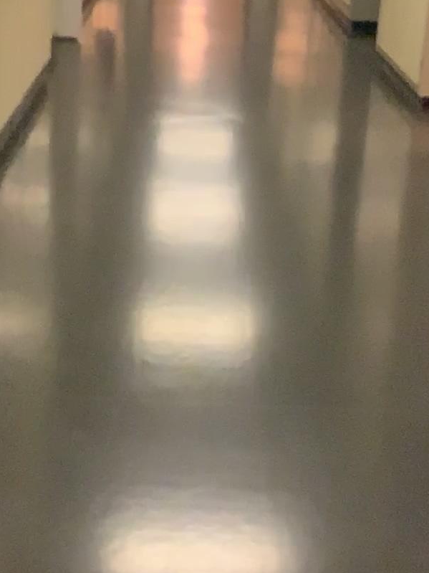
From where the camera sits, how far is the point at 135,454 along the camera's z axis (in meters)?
2.82

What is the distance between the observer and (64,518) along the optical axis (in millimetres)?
2534

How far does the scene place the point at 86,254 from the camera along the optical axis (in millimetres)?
4064

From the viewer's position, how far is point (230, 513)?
8.51 feet

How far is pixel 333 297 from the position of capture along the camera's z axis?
3834 millimetres

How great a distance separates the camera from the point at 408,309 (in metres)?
3.78

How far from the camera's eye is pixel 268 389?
3185 mm

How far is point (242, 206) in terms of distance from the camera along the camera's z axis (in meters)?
4.68
